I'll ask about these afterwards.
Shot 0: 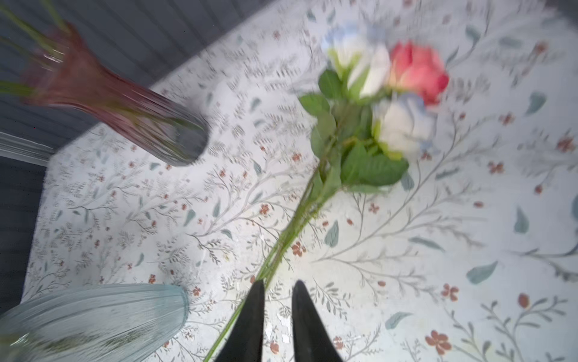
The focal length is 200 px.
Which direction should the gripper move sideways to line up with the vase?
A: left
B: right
A
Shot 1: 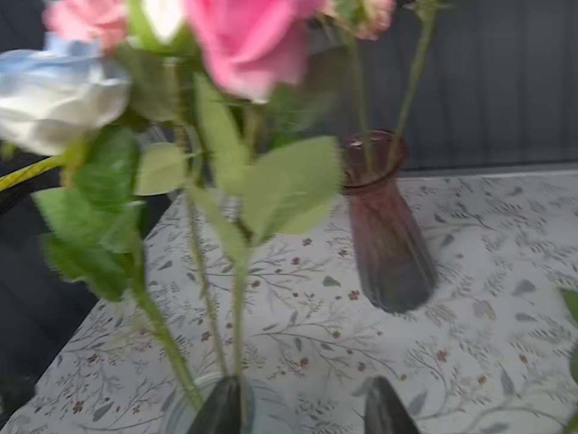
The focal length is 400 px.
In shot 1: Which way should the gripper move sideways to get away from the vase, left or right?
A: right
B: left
B
